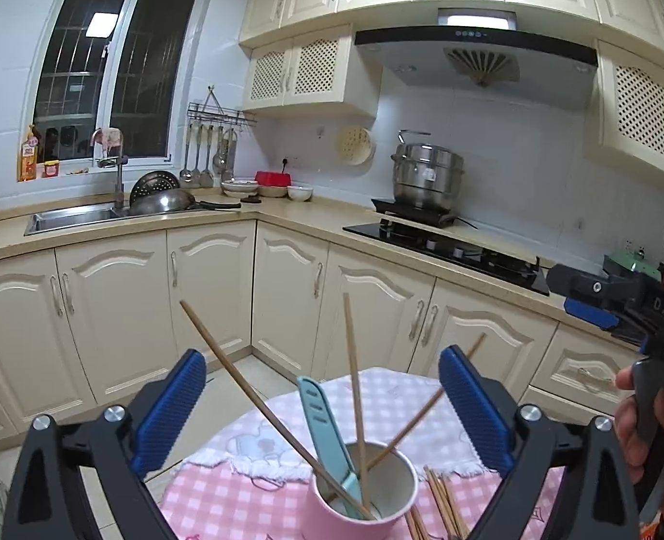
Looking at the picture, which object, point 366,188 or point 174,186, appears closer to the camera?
point 174,186

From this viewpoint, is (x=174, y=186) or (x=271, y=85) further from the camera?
(x=271, y=85)

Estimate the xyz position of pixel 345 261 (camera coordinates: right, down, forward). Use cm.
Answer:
(4.8, -3.0, 104.4)

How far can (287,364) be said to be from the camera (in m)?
1.361

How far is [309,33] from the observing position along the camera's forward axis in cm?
119.9

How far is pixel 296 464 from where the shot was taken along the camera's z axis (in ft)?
0.921

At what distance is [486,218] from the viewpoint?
4.054 feet

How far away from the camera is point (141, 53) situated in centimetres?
101.8

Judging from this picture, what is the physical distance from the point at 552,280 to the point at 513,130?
130.3cm

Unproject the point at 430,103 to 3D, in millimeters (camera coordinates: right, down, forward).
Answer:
(498, -827, 1255)

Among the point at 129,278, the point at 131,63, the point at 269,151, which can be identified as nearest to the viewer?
the point at 129,278

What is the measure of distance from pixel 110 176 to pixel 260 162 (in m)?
1.005

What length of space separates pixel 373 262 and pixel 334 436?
2.634 feet

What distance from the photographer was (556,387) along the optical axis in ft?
2.160

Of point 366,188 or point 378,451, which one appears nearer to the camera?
point 378,451

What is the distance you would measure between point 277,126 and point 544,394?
207.0 cm

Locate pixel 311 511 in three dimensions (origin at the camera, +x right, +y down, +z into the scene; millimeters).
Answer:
(-13, 180, 167)

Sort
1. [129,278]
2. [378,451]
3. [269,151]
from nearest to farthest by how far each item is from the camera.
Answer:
[378,451] → [129,278] → [269,151]

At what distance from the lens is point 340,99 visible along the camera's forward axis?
119.7cm

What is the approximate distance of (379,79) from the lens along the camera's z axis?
52.72 inches

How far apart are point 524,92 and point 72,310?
6.461ft

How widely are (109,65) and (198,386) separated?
1.728 m

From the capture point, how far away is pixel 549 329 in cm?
66.0
